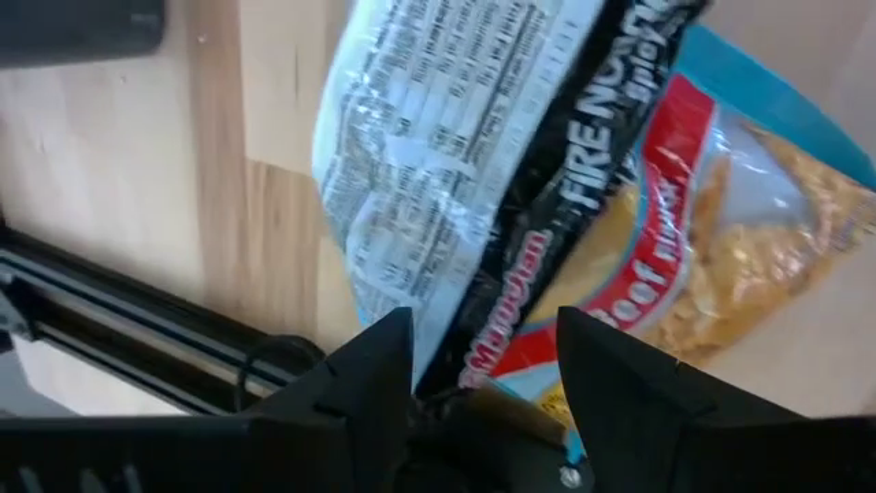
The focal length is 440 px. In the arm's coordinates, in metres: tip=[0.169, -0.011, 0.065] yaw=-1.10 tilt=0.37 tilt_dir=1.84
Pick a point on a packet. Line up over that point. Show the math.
Packet: pixel (734, 218)
Spot straight below the gripper: (510, 286)
Error right in the picture ~ 0.057 m
Error up in the picture ~ 0.025 m
Picture right, in the arm's axes = (cos(yaw), sin(yaw)) = (cos(-1.10), sin(-1.10)) = (0.454, -0.891)
Picture up, in the arm's axes = (-sin(yaw), cos(yaw)) = (0.891, 0.454)
Move = error right * picture right + error up * picture up = 0.057 * (0.454, -0.891) + 0.025 * (0.891, 0.454) = (0.048, -0.039) m
New position = tip + move = (0.169, -0.011) + (0.048, -0.039) = (0.217, -0.050) m
Distance to move = sqrt(0.048**2 + (-0.039)**2) = 0.062 m
Lined up already (within 0.02 m)? 0.062 >= 0.02, so no
